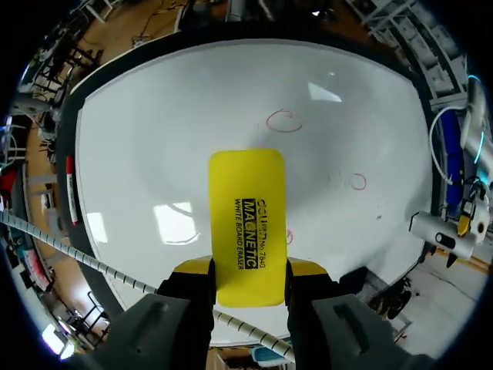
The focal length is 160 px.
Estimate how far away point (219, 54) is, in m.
0.181
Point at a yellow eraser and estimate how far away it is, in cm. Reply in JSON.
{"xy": [247, 188], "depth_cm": 9.0}
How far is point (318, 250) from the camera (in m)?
0.226
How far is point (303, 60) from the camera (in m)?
0.192
